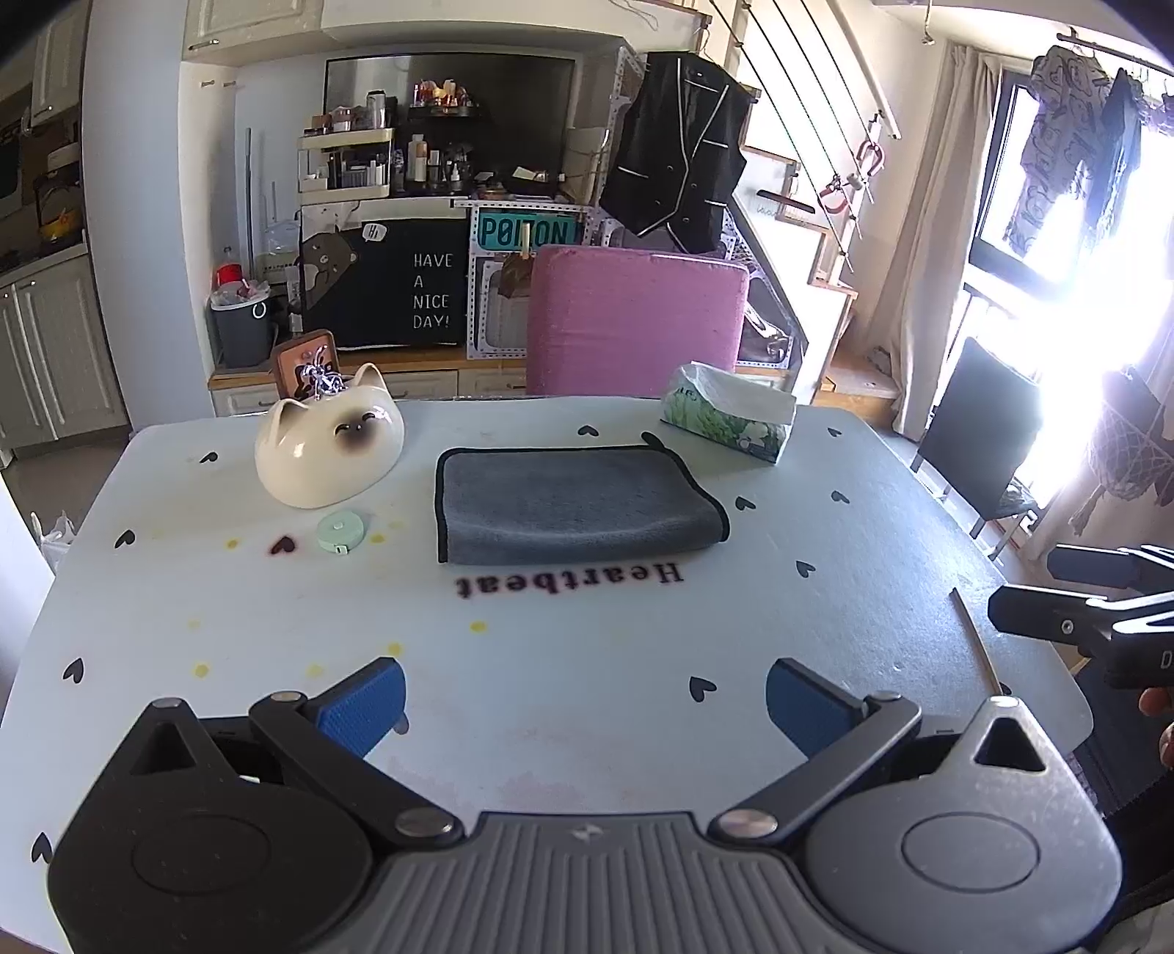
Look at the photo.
Q1. How much length does the tissue box seen at (729, 422) have? Roughly is fine. Use a full sentence.
A1. Judging from the image, the tissue box seen at (729, 422) is about 0.18 m long.

Q2. What depth would a depth sensor at the camera report for the towel seen at (569, 505)? Roughly is fine. Use a full sentence.
A2. The image puts the towel seen at (569, 505) at a depth of 0.58 m.

